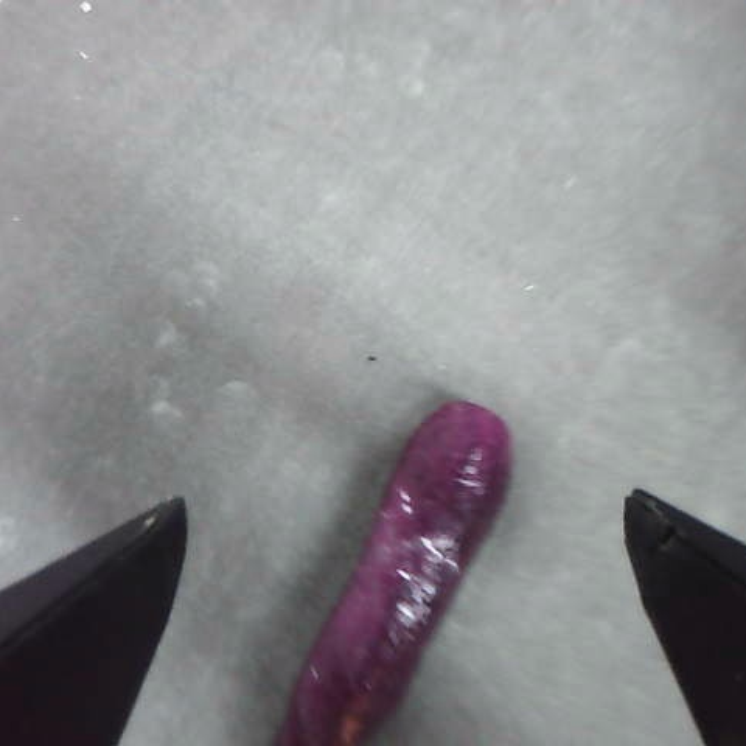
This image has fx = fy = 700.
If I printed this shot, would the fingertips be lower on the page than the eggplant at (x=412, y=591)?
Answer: No
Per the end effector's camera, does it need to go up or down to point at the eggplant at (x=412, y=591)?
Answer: Down
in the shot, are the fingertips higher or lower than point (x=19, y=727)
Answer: Higher
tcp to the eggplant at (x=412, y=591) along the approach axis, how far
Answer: 81mm
